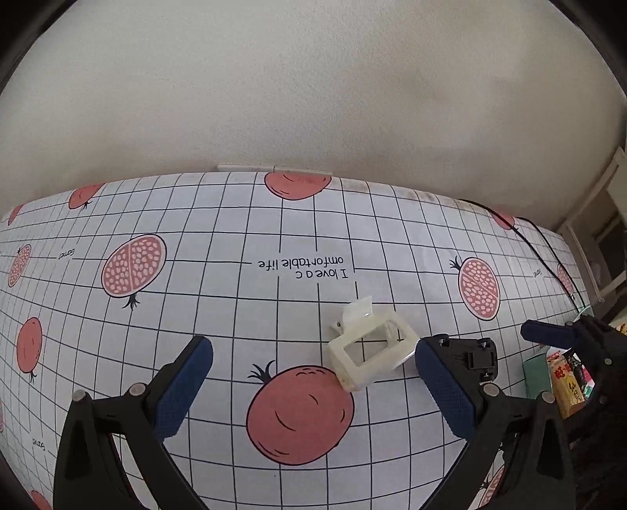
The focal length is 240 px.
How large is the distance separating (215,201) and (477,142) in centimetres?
35.8

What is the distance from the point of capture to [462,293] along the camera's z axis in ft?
0.63

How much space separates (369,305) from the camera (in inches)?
5.61

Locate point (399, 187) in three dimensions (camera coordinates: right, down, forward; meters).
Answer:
(0.100, -0.094, 0.251)

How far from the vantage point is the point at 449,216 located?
241 mm

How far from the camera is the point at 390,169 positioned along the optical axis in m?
0.31

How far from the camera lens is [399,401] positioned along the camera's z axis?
140 millimetres

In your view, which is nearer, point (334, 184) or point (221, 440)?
point (221, 440)

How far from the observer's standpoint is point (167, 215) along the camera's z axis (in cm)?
19.6

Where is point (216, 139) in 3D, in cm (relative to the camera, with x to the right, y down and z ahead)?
(-12.6, -17.0, 26.3)

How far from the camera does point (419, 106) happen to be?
226 mm

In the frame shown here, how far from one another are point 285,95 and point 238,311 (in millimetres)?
237

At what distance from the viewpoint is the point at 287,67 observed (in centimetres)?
19.1

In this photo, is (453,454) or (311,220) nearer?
(453,454)

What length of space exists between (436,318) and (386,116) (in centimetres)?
23.9

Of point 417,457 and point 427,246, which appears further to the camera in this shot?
point 427,246

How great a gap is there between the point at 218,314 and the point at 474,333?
0.693 ft
